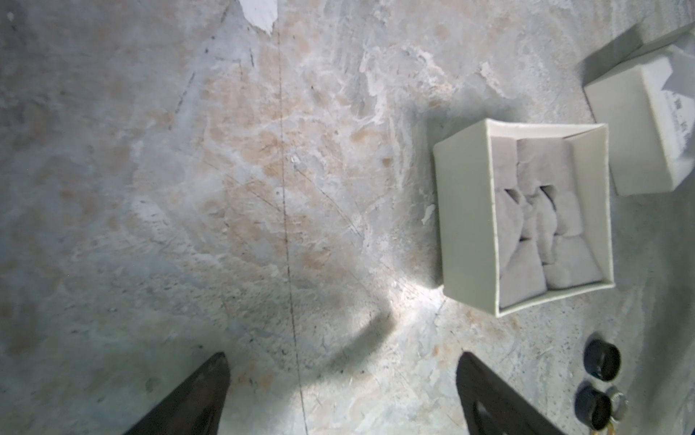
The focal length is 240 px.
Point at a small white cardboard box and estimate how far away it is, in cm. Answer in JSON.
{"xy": [454, 187], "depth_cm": 10.9}
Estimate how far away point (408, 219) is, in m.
0.12
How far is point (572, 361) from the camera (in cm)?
15.5
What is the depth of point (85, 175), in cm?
8.4
